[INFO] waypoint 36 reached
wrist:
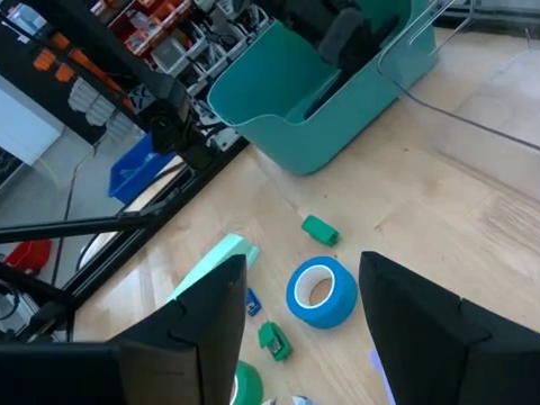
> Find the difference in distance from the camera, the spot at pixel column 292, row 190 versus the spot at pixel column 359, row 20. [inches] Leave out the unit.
4.2
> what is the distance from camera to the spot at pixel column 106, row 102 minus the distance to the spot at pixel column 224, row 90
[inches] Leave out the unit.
78.1
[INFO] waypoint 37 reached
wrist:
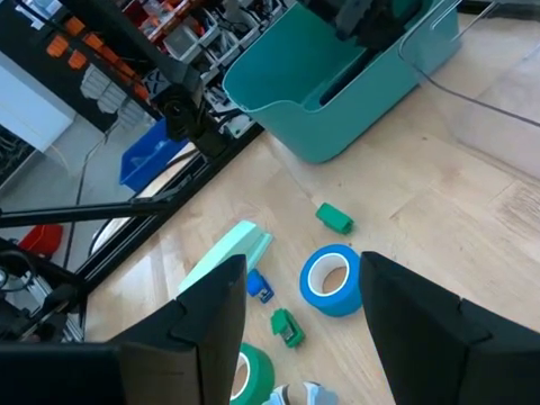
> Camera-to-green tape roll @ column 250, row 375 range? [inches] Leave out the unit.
12.6
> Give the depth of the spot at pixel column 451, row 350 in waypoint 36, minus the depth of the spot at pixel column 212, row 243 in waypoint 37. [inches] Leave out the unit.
-17.7
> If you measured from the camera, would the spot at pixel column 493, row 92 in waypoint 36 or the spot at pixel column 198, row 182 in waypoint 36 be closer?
spot at pixel column 493, row 92 in waypoint 36
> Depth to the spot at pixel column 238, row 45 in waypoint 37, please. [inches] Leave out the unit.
85.2
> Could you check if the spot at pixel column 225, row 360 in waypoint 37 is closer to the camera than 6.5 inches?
yes
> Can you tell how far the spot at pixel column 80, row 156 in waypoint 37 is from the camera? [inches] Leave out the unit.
168.9
